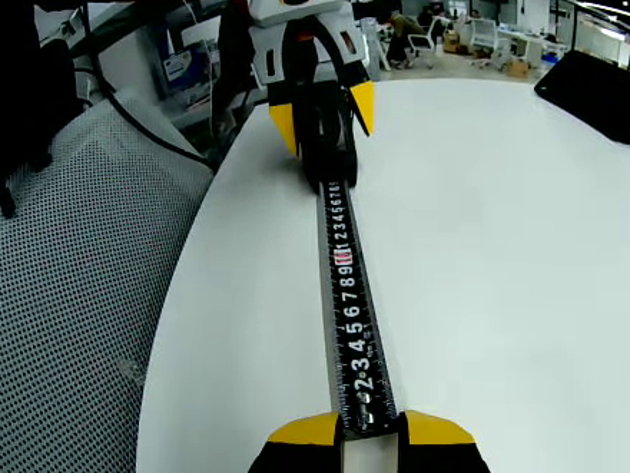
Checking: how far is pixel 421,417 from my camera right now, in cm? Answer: 9.0 centimetres
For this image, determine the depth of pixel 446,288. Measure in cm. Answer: 16.1 centimetres
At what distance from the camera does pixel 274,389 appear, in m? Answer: 0.138 metres
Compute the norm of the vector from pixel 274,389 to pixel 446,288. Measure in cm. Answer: 11.0 centimetres
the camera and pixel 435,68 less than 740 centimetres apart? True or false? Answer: true
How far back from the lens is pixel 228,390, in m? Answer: 0.142 metres
